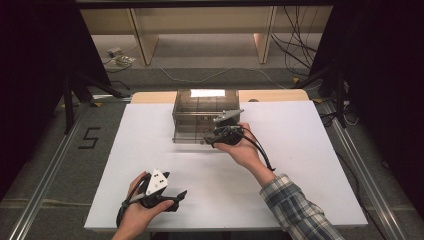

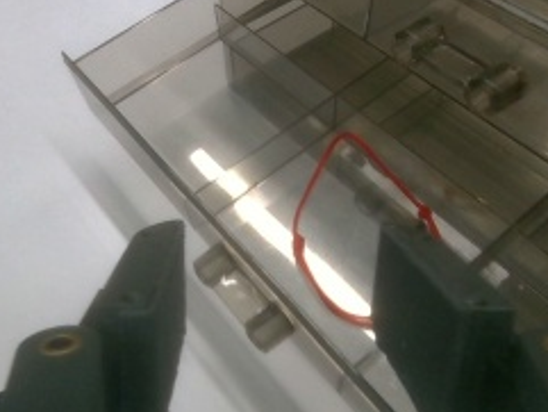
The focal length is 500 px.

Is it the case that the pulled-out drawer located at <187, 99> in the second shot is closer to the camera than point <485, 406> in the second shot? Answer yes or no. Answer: No
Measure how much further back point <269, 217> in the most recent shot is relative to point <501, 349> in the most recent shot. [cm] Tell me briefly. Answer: Roughly 14.8 cm.
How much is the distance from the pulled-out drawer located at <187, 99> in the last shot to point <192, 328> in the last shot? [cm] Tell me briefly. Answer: Looks like 12.7 cm.
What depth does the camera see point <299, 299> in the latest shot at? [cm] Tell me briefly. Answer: Maybe 19.7 cm.
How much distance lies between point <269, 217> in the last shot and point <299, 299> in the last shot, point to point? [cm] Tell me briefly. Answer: Estimated: 4.1 cm.
